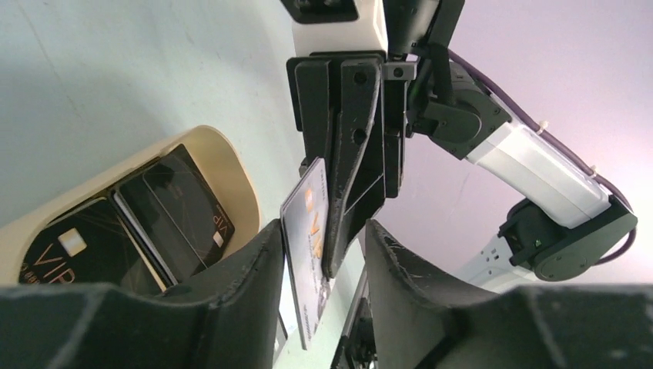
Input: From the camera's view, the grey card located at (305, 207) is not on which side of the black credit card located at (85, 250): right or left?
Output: left
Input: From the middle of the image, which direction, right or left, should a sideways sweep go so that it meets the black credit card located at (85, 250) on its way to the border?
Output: left
